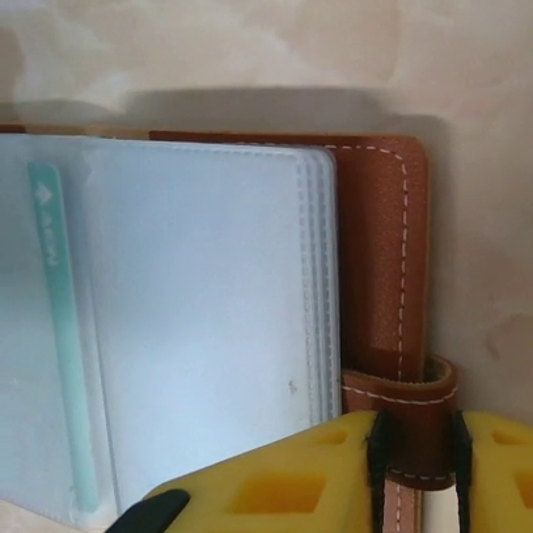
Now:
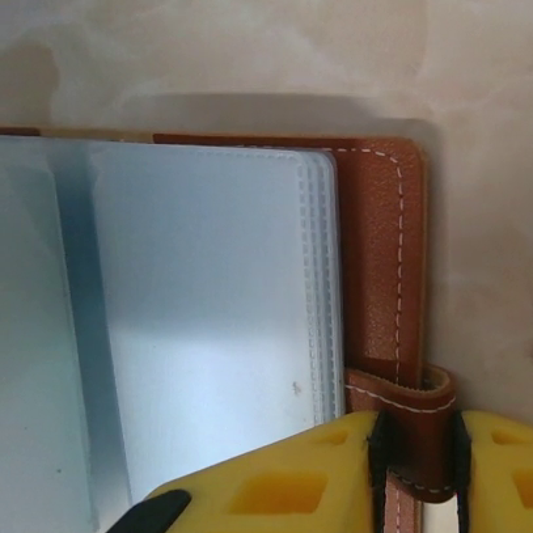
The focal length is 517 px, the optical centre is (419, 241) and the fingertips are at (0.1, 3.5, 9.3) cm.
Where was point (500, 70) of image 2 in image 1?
[466, 81]
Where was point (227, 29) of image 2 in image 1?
[204, 27]
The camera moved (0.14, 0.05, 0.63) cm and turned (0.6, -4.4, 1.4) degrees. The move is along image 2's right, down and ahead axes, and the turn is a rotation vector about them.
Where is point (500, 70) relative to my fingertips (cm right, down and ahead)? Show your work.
In image 1: (466, 81)
Lens distortion: small
With the camera's turn undone = (466, 81) rotated by (-0.6, 4.4, -1.4) degrees = (502, 84)
Shift in y = 84 - 70 = 14 px
Pixels from centre = 84 - 241 = -157 px
Depth = (focal length × move down - pixels from centre × move ahead) / shift = (517 × 0.05 - (-157) × 0.63) / 14 = (25.85 - (-98.91)) / 14 = 124.76 / 14 = 8.9 cm
Right of the camera = (x - centre x) × depth / focal length = (500 - 419) × 8.9 / 517 = 1.4 cm
Down from the camera = (y - centre y) × depth / focal length = (70 - 241) × 8.9 / 517 = -2.9 cm
From the fingertips = (right, down, depth) - fingertips = (1.4, -2.9, 8.9) - (0.1, 3.5, 9.3) = (1.3, -6.4, -0.4) cm
Between the fingers? no
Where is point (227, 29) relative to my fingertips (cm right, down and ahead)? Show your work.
In image 1: (204, 27)
Lens distortion: small
With the camera's turn undone = (204, 27) rotated by (-0.6, 4.4, -1.4) degrees = (245, 44)
Shift in x = 245 - 227 = 18 px
Pixels from centre = 245 - 419 = -174 px
Depth = (focal length × move right - pixels from centre × move ahead) / shift = (517 × 0.14 - (-174) × 0.63) / 18 = (72.38 - (-109.62)) / 18 = 182 / 18 = 10.1 cm
Right of the camera = (x - centre x) × depth / focal length = (227 - 419) × 10.1 / 517 = -3.8 cm
Down from the camera = (y - centre y) × depth / focal length = (29 - 241) × 10.1 / 517 = -4.1 cm
From the fingertips = (right, down, depth) - fingertips = (-3.8, -4.1, 10.1) - (0.1, 3.5, 9.3) = (-3.9, -7.6, 0.8) cm
Between the fingers? no
